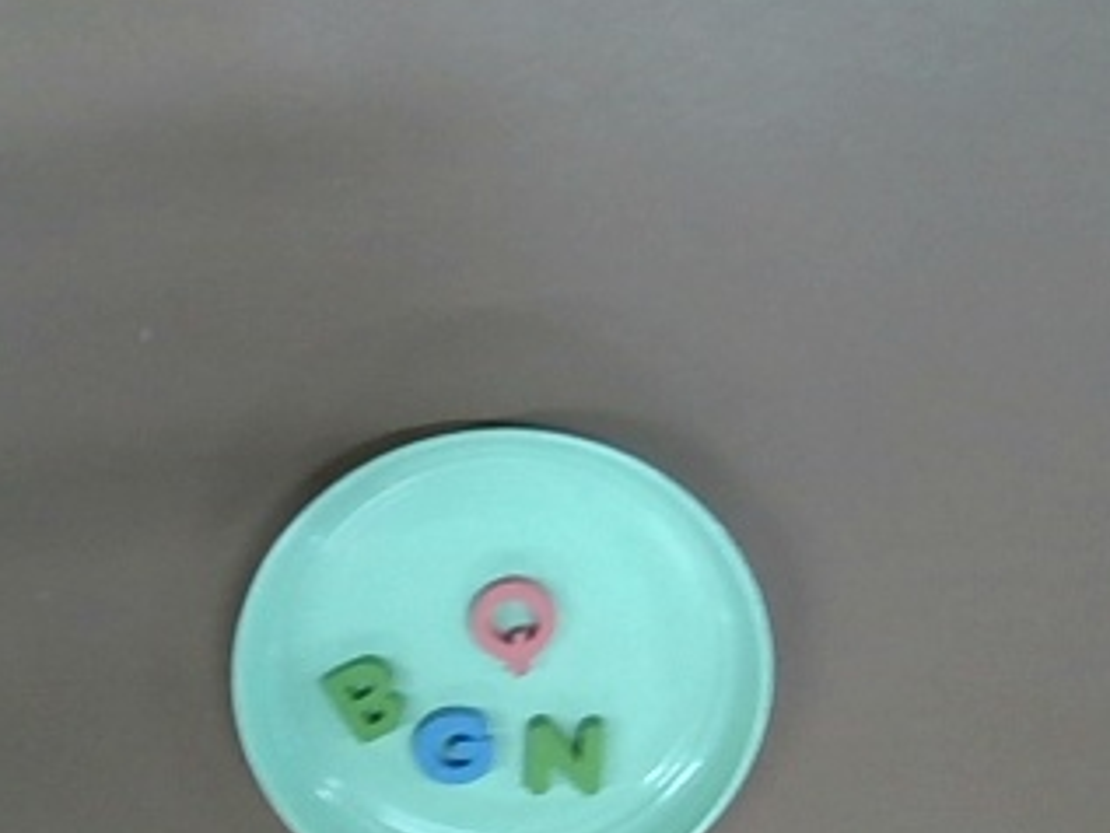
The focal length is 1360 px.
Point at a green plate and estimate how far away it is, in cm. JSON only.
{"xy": [505, 656], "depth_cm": 51.8}
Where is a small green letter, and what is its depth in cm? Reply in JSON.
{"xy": [551, 750], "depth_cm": 53.0}
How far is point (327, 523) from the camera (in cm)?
49.1
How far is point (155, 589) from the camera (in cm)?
51.2
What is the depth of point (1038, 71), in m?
0.47
